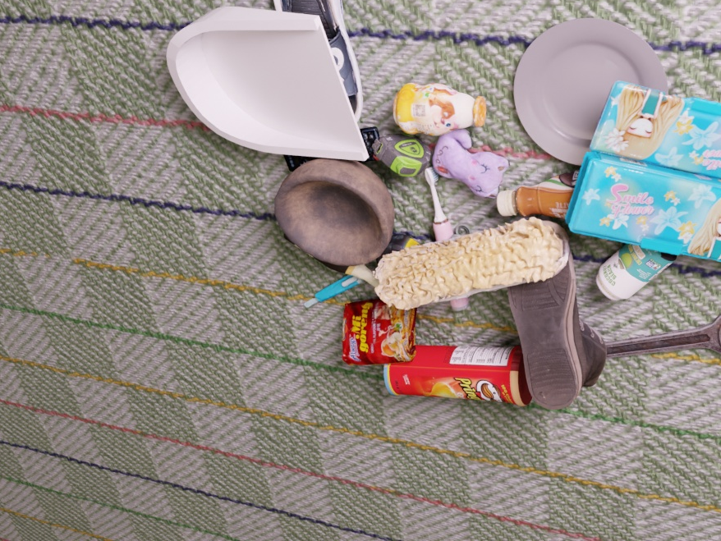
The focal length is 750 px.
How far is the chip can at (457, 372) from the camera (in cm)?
112.2
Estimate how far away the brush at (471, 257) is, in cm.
97.5
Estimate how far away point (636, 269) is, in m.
0.921
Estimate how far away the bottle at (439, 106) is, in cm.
91.6
